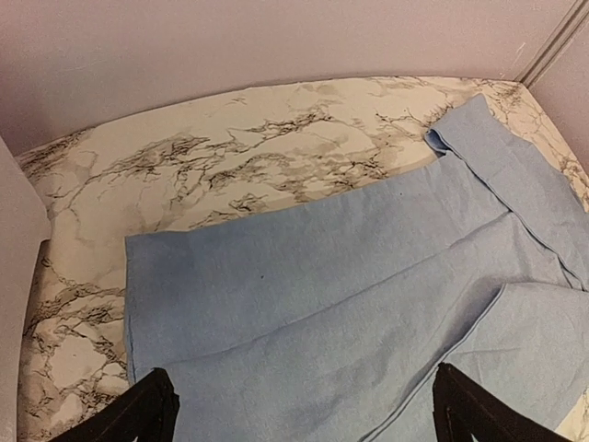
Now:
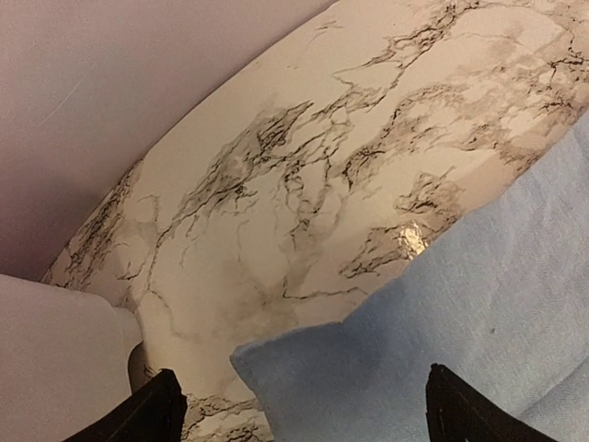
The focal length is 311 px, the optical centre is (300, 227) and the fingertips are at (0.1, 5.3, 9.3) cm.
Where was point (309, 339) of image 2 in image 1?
[168, 239]
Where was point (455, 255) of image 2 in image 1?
[250, 230]
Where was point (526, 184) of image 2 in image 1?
[299, 209]
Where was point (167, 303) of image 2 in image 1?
[79, 219]
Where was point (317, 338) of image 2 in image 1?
[171, 240]
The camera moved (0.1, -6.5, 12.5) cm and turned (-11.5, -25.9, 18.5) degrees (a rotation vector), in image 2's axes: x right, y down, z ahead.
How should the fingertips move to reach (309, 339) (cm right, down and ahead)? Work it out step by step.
Match in image 1: (168, 239)
Lens distortion: small
Corrected for the turn = (168, 239) rotated by (11.5, 25.9, -18.5) degrees = (314, 194)
Shift in y = 194 - 339 = -145 px
Pixels from centre = 194 - 227 = -33 px
Depth = (focal length * move down - pixels from centre * move ahead) / shift = (311 * (-6.5) - (-33) * 12.5) / (-145) = (-2021.5 - (-412.5)) / (-145) = -1609 / (-145) = 11.1 cm
Right of the camera ~ 0.4 cm
Down from the camera ~ 4.2 cm
From the fingertips = (right, down, depth) - fingertips = (0.4, 4.2, 11.1) - (0.1, 5.3, 9.3) = (0.3, -1.1, 1.8) cm
Between the fingers? no
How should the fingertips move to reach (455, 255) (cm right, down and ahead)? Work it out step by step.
Match in image 1: (250, 230)
Lens distortion: large, but it has little effect on this depth
Corrected for the turn = (250, 230) rotated by (11.5, 25.9, -18.5) degrees = (385, 159)
Shift in y = 159 - 255 = -96 px
Pixels from centre = 159 - 227 = -68 px
Depth = (focal length * move down - pixels from centre * move ahead) / shift = (311 * (-6.5) - (-68) * 12.5) / (-96) = (-2021.5 - (-850)) / (-96) = -1171.5 / (-96) = 12.2 cm
Right of the camera ~ 6.6 cm
Down from the camera ~ 1.2 cm
From the fingertips = (right, down, depth) - fingertips = (6.6, 1.2, 12.2) - (0.1, 5.3, 9.3) = (6.5, -4.1, 2.9) cm
Between the fingers? no
